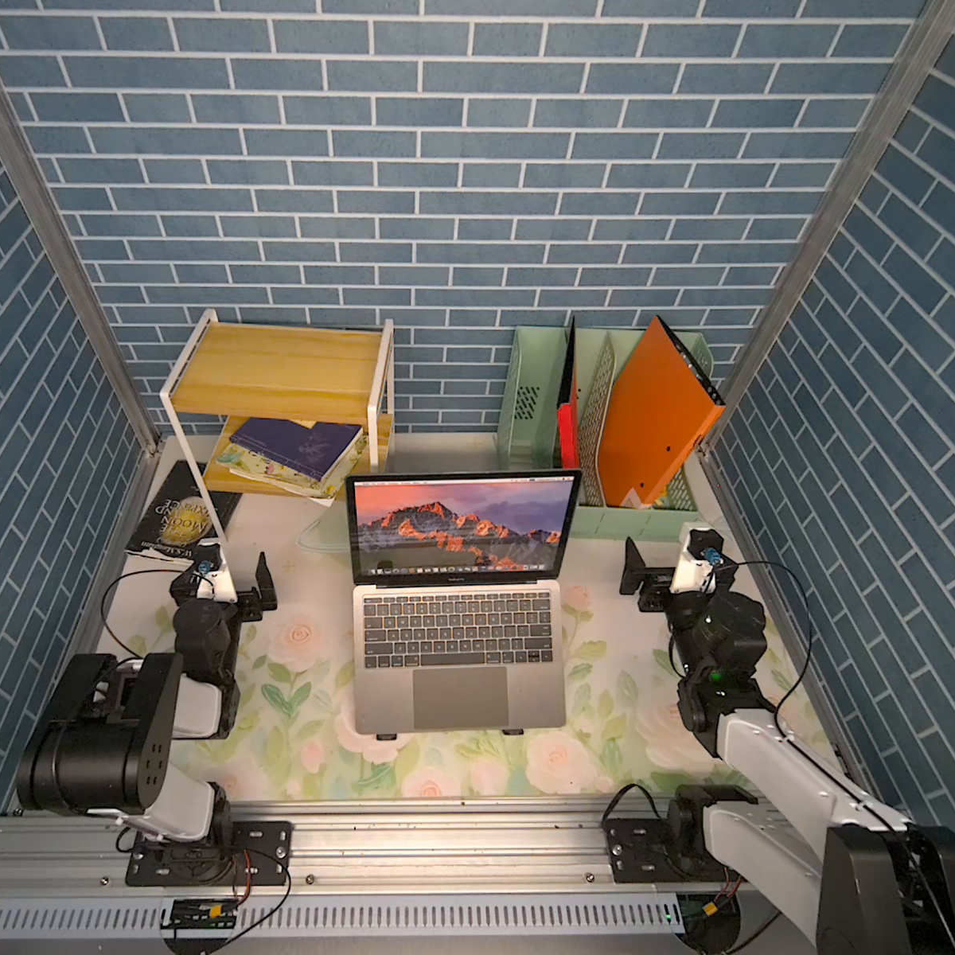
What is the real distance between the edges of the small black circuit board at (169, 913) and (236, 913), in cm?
8.2
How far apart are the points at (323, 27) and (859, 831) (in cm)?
98.1
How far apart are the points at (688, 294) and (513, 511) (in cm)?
56.3
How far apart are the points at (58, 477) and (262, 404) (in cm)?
39.7
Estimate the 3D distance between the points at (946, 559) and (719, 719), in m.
0.383
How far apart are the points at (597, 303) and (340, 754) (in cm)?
84.4
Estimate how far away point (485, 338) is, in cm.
107.6
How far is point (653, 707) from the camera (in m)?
0.886
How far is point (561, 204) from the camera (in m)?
0.894
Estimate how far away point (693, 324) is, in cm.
106.5
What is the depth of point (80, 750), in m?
0.448
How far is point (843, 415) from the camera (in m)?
0.892
